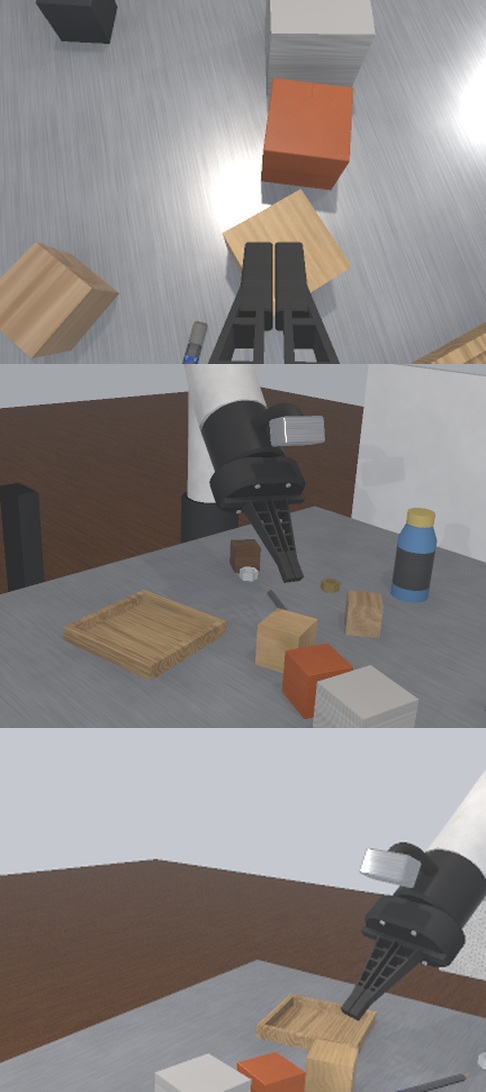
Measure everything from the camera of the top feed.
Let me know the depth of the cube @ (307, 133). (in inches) 6.8 inches.
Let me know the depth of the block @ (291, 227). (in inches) 6.2 inches.
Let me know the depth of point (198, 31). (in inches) 9.8 inches.
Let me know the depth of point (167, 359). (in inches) 6.9 inches.
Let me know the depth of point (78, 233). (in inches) 7.9 inches.
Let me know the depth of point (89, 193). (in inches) 8.2 inches.
